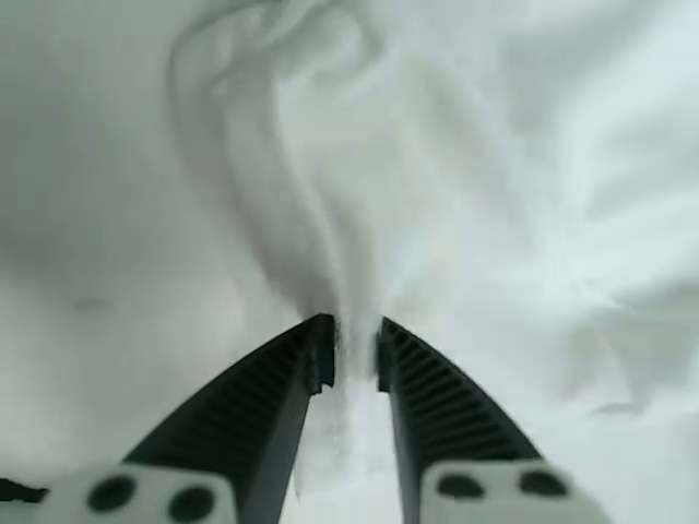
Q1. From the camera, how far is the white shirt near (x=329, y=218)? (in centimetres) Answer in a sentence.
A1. The white shirt near (x=329, y=218) sits 13.6 centimetres from the camera.

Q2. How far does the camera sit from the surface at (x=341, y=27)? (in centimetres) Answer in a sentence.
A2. The surface at (x=341, y=27) sits 12.0 centimetres from the camera.

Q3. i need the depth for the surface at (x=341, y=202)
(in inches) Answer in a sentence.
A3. From the viewpoint of this photo, the surface at (x=341, y=202) is 5.3 inches away.

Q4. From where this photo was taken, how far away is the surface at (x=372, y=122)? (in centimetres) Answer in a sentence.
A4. Looking through the camera, the surface at (x=372, y=122) is about 13.0 centimetres away.

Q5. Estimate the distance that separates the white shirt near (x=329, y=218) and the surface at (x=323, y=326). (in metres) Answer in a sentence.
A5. As the crow flies, the white shirt near (x=329, y=218) to the surface at (x=323, y=326) is 0.030 metres.

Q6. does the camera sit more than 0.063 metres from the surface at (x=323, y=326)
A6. Yes

